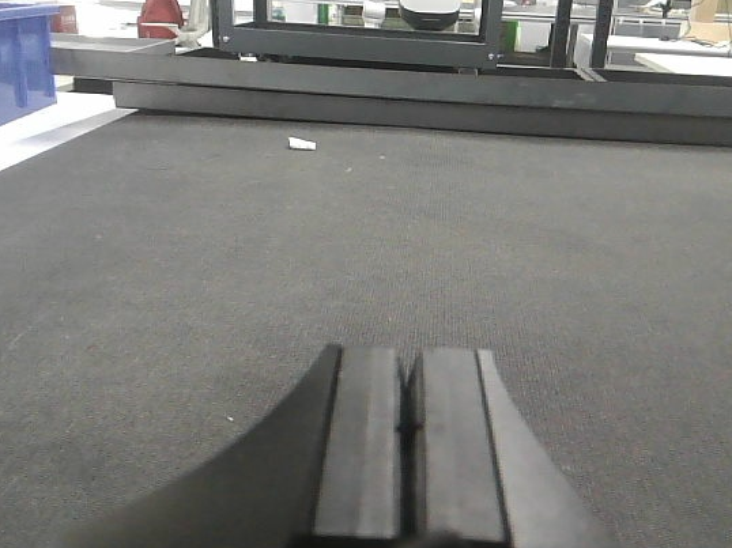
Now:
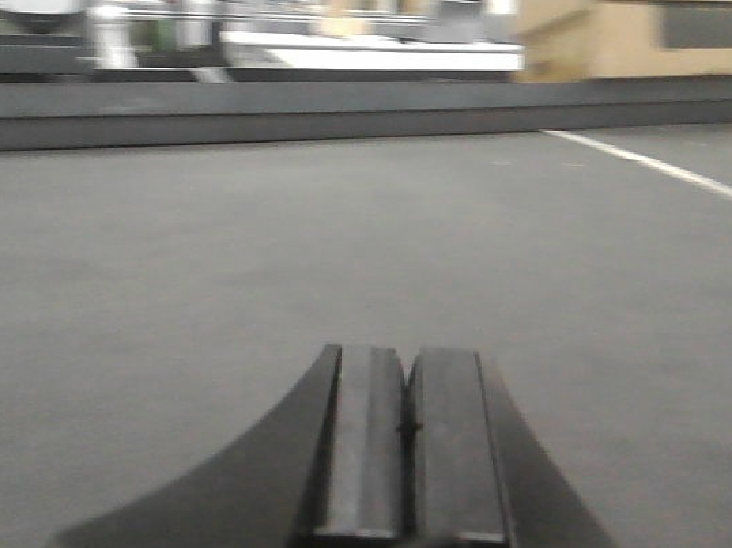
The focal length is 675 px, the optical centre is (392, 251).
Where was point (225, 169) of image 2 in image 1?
[657, 167]
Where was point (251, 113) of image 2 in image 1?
[677, 116]
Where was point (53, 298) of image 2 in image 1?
[568, 259]
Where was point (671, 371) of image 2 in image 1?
out of view
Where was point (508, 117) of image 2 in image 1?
out of view
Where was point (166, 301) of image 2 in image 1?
[666, 278]
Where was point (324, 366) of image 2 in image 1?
on the gripper
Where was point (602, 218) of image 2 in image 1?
out of view
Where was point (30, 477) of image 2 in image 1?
[631, 395]
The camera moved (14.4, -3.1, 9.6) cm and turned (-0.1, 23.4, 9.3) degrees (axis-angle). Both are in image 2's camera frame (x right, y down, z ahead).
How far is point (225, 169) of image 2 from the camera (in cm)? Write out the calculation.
In image 1: (657, 167)
Lens distortion: small
Corrected for the turn = (657, 167) rotated by (0.1, -23.4, -9.3) degrees = (354, 154)
Disparity in x = 354 - 225 = 129 px
Pixels from centre = 354 - 392 = -38 px
Depth = (focal length × move right - pixels from centre × move ahead) / disparity = (675 × 14.4 - (-38) × 9.6) / 129 = (9720 - (-364.8)) / 129 = 10084.8 / 129 = 78.2 cm
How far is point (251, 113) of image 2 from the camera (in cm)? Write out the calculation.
In image 1: (677, 116)
Lens distortion: small
Corrected for the turn = (677, 116) rotated by (0.1, -23.4, -9.3) degrees = (364, 105)
Disparity in x = 364 - 251 = 113 px
Pixels from centre = 364 - 392 = -28 px
Depth = (focal length × move right - pixels from centre × move ahead) / disparity = (675 × 14.4 - (-28) × 9.6) / 113 = (9720 - (-268.8)) / 113 = 9988.8 / 113 = 88.4 cm
